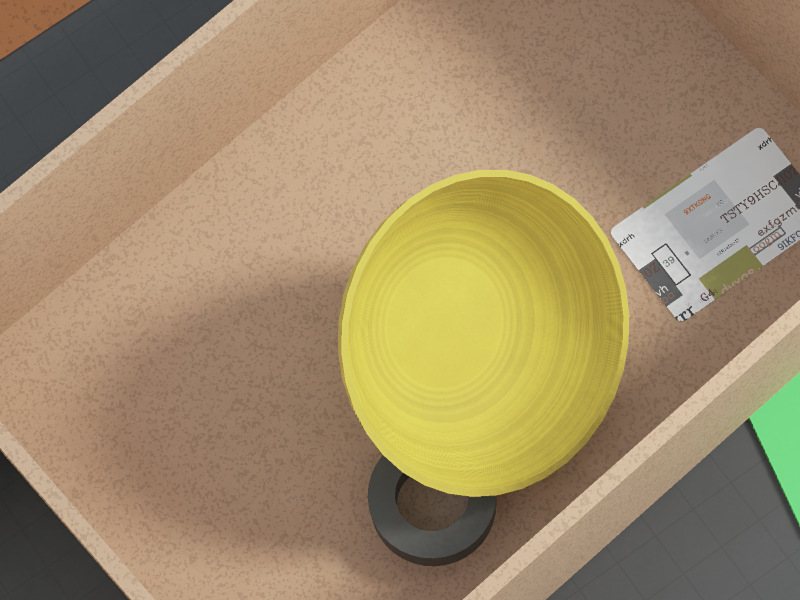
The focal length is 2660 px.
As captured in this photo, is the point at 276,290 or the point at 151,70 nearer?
the point at 151,70

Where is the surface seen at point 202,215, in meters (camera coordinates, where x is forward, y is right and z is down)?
(1.213, -0.090, -0.039)

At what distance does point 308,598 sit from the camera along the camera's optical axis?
3.812 ft

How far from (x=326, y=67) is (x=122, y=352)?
0.16m

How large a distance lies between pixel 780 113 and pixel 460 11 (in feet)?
0.51

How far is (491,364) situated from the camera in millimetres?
1172

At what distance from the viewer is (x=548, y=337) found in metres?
1.17

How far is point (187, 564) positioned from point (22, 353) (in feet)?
0.41

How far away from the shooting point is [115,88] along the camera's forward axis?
4.065 feet

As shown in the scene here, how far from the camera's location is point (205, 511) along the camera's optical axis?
1175 mm

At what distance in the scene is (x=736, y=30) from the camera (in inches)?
47.52

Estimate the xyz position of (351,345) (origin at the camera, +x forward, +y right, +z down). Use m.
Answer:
(1.125, -0.021, 0.019)

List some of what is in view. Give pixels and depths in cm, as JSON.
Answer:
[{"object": "bowl", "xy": [484, 332], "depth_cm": 116.9}]

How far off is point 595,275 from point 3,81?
0.976 feet

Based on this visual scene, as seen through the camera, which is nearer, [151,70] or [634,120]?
[151,70]

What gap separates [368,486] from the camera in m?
1.16

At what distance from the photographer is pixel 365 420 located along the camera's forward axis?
1101 mm
